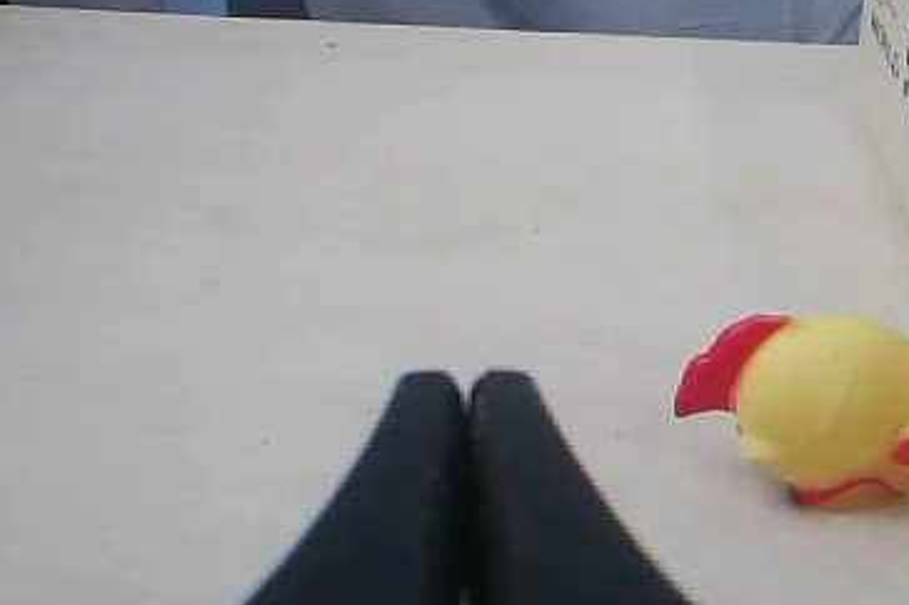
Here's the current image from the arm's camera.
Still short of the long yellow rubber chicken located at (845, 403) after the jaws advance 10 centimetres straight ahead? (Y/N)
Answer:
Y.
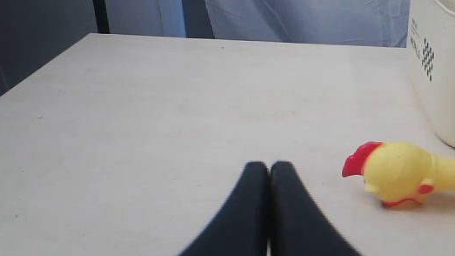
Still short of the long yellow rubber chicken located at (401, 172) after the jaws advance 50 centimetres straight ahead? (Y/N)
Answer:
N.
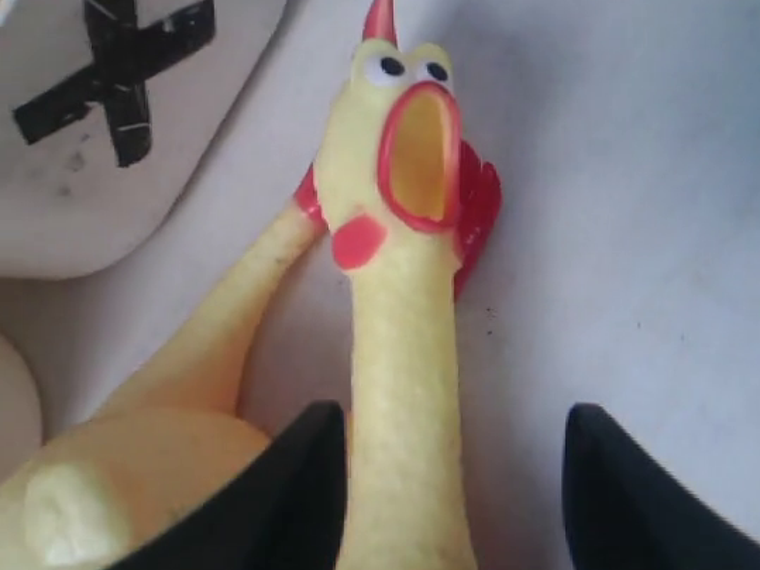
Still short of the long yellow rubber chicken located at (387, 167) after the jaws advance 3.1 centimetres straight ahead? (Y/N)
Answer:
Y.
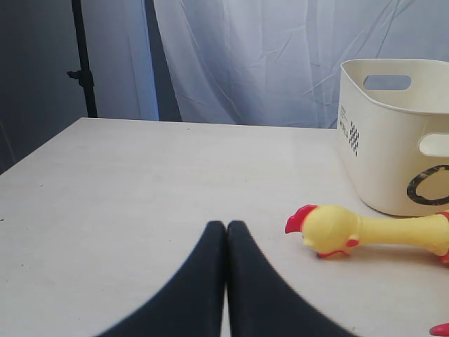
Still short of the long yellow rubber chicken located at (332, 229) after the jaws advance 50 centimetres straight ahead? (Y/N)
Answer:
N.
